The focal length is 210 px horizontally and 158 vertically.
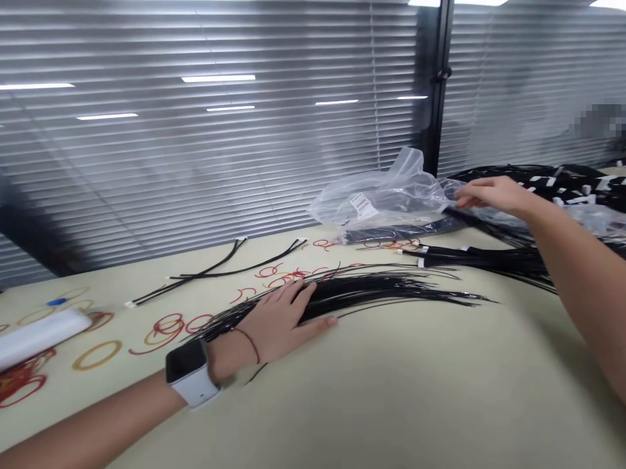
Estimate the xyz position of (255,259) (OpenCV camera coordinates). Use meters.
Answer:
(-0.125, 0.073, 0.456)

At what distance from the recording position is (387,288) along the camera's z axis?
0.948 ft

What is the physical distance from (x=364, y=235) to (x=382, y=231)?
41 millimetres

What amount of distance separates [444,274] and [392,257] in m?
0.09

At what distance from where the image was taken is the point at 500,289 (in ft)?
0.84

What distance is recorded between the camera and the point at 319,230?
1.772ft

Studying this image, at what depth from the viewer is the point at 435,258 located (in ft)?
1.12

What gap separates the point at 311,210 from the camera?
509 mm

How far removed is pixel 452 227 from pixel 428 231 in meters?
0.05

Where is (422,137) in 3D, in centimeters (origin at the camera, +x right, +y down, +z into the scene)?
(31.9, -37.5, 57.8)

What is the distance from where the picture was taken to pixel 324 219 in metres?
0.56

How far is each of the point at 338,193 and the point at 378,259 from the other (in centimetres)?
24.9

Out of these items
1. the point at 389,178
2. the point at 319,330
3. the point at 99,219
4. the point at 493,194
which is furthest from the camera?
the point at 99,219

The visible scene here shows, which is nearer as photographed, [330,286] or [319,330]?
[319,330]

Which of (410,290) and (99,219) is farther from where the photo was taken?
(99,219)

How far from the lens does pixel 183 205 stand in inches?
22.50

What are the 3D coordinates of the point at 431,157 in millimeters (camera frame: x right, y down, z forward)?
(362, -311, 603)

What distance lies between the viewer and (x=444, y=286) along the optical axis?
27.9cm

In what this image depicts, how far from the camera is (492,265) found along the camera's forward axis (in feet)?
0.99

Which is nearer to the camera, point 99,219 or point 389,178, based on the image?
point 389,178

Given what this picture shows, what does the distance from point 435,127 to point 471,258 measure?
1.667 feet

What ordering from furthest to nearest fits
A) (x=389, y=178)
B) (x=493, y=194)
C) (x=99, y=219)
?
(x=99, y=219), (x=389, y=178), (x=493, y=194)

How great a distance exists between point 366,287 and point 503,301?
16.6cm
